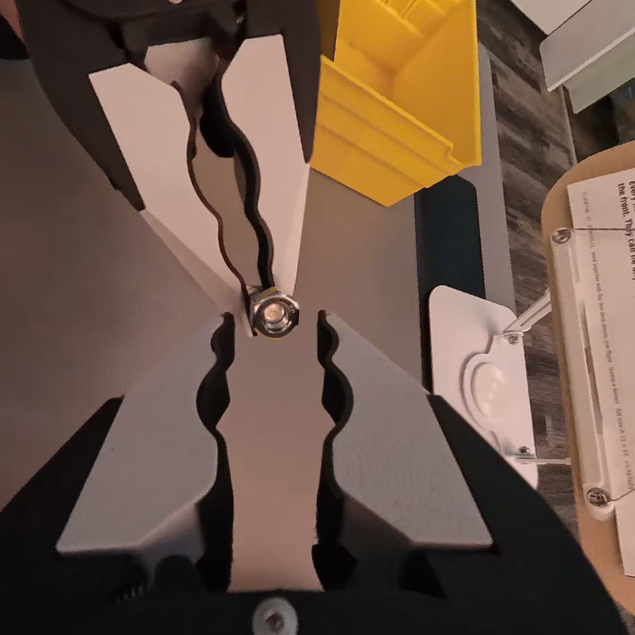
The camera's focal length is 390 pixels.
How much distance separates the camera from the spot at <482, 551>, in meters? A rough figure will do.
0.06 m
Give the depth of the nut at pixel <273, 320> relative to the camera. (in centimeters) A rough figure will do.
14 cm
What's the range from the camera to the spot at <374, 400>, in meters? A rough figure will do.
0.09 m
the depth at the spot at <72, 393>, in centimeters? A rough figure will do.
23 cm
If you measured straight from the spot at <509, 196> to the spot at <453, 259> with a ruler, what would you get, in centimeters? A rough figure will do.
201 cm
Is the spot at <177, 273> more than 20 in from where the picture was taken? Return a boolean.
False
